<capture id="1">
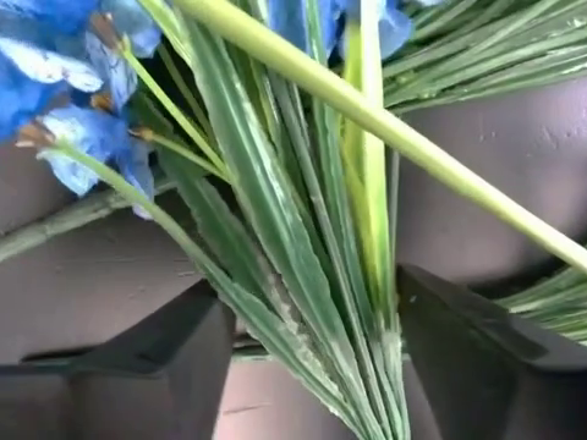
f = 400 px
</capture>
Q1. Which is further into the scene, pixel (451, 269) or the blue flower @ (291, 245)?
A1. Pixel (451, 269).

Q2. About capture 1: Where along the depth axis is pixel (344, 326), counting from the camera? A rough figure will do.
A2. Around 0.10 metres.

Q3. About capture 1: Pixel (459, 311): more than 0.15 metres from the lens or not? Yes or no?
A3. No.

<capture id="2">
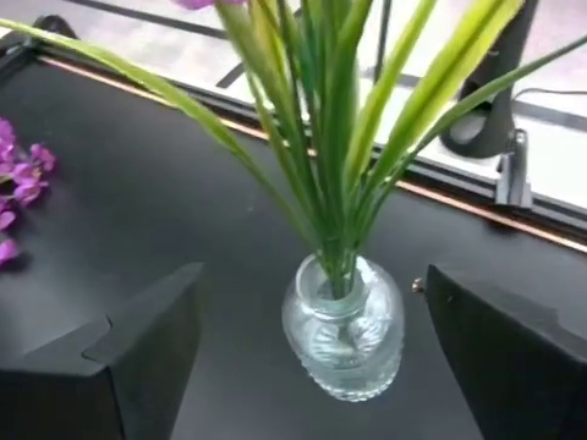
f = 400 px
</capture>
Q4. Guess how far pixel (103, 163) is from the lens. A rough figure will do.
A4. Around 0.46 metres.

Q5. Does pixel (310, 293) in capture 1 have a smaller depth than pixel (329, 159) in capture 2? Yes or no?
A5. Yes.

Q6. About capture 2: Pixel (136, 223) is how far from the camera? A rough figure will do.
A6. Around 0.39 metres.

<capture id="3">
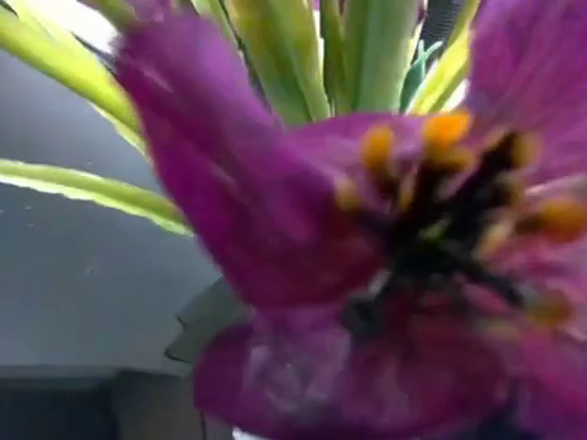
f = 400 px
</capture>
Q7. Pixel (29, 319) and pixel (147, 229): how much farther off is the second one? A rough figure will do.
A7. Around 0.06 metres.

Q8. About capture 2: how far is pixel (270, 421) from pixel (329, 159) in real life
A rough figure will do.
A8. Around 0.21 metres.

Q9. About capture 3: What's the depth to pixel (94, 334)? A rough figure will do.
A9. Around 0.26 metres.

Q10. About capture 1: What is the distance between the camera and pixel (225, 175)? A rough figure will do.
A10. Around 0.09 metres.

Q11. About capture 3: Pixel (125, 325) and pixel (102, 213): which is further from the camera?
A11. Pixel (102, 213).

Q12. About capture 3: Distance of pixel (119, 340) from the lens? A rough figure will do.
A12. Around 0.27 metres.

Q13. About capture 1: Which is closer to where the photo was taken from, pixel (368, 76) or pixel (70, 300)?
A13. Pixel (368, 76).

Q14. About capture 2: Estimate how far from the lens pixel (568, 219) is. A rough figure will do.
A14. Around 0.29 metres.

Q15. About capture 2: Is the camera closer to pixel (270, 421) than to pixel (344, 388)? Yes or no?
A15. No.

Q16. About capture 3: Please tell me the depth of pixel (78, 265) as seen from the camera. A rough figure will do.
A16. Around 0.29 metres.

